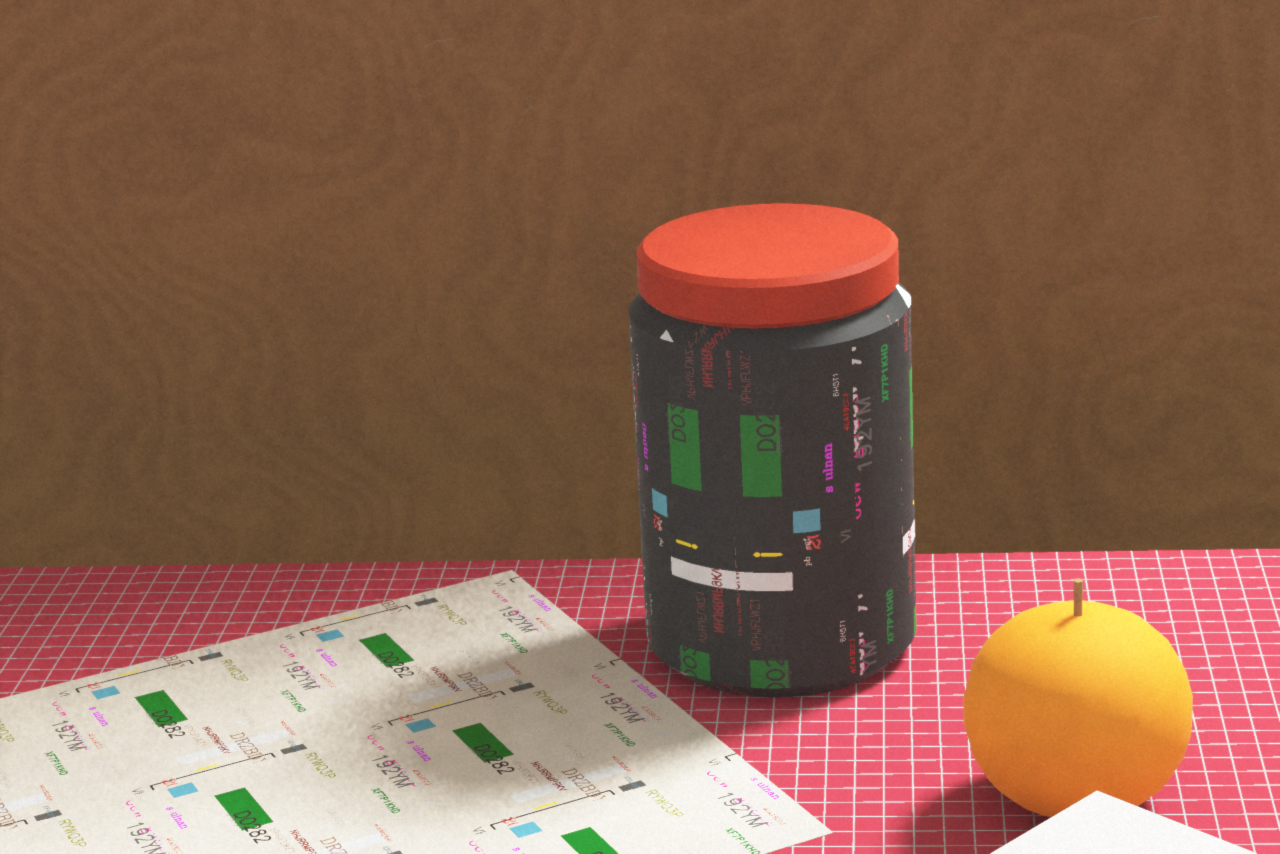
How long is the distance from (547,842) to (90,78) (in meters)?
0.39

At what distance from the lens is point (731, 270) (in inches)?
32.04

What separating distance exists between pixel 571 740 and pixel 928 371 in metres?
0.27

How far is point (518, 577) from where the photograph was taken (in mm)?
946

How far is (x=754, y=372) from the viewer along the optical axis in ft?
2.66

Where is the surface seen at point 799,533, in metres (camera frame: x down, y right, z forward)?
(0.031, 0.047, 0.828)

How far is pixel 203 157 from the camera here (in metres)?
1.04

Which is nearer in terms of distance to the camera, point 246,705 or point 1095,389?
point 246,705

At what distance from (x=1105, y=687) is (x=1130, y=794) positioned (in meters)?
0.03

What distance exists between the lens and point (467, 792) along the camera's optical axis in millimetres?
807

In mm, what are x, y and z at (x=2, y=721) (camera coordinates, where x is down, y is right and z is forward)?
(90, -194, 865)

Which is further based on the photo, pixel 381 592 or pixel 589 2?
pixel 589 2

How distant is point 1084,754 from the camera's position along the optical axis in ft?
2.44

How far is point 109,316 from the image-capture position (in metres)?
1.06

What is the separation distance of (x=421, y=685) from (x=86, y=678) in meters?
0.11

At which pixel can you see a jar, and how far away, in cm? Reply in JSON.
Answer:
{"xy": [774, 447], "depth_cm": 81.8}

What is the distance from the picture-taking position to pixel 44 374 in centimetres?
107.6

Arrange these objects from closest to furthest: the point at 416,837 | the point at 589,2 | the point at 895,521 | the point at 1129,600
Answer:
the point at 416,837
the point at 895,521
the point at 1129,600
the point at 589,2
